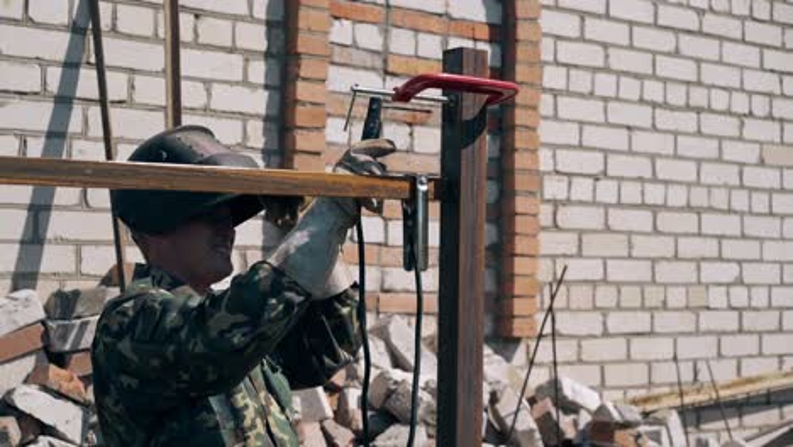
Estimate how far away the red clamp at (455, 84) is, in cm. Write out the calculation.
Opposite edges: (395, 87), (519, 90)
Real span ≈ 23.0 cm
Span in pixels = √((519 - 395)² + (90 - 87)²) = 124 px
Focal length ≈ 2290 px
Distance = focal length × real span / span in pixels = 2290 × 23.0 / 124 = 424.8 cm
